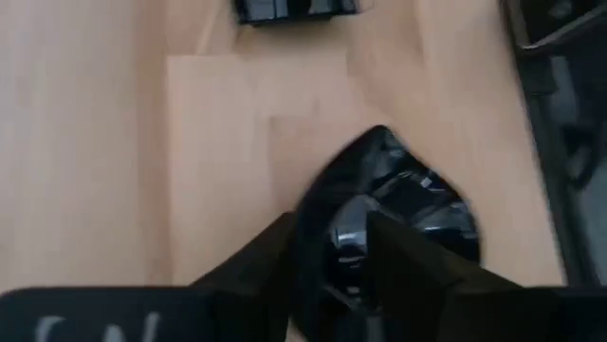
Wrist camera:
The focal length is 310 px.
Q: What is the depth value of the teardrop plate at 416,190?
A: around 12.6 cm
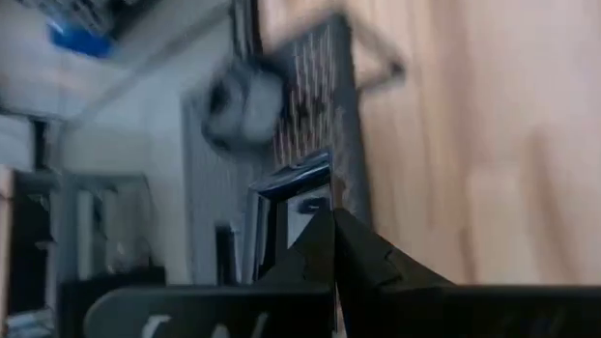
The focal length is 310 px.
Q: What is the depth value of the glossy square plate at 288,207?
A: around 24.3 cm
